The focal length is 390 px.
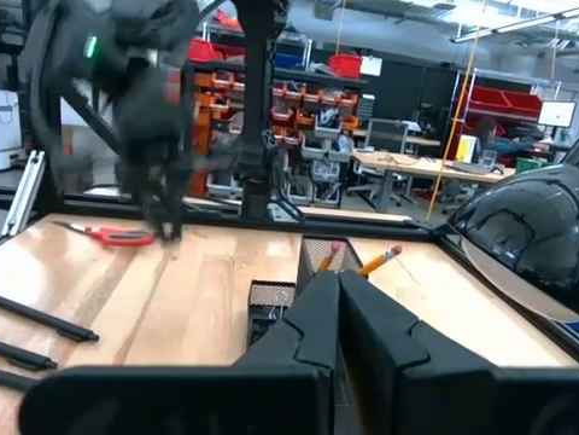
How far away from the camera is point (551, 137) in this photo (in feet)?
13.00

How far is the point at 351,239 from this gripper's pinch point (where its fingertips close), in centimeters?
64.1

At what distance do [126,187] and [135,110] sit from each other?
0.244ft

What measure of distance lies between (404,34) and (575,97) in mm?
2140

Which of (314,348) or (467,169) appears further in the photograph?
(467,169)

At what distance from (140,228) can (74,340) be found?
0.983ft

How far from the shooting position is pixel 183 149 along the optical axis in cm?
38.9

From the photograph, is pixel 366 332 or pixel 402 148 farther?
pixel 402 148

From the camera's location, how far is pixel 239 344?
401 millimetres

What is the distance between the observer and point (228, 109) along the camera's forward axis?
8.130 feet

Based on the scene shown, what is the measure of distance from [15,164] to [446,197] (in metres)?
3.92

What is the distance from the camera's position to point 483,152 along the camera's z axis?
2.77 metres

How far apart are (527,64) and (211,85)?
12.867 ft

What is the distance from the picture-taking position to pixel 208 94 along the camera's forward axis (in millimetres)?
2492

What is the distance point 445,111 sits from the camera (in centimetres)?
399.9

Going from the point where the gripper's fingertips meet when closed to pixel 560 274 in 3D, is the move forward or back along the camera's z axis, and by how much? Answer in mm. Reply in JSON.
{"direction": "forward", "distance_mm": 117}

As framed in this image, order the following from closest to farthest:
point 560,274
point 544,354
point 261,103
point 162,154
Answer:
point 560,274 → point 162,154 → point 544,354 → point 261,103

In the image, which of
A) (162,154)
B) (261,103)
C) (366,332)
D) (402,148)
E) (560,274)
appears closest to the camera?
(366,332)

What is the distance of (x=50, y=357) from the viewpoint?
13.84 inches

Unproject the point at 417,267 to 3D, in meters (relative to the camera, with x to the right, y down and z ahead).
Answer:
(0.217, 0.084, 0.653)

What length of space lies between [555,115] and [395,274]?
4.36 metres

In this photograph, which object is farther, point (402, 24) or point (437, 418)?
point (402, 24)

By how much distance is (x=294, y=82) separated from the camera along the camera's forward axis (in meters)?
2.21

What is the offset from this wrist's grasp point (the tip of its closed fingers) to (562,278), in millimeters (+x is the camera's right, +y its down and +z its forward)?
(148, 17, 116)

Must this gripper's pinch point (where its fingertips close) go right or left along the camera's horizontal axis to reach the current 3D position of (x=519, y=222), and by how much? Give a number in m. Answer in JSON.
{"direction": "right", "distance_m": 0.135}

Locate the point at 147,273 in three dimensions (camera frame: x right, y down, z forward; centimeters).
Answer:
(-18.7, 7.4, 51.8)

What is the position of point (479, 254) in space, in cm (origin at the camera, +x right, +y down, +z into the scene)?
(12.4, 2.4, 25.1)
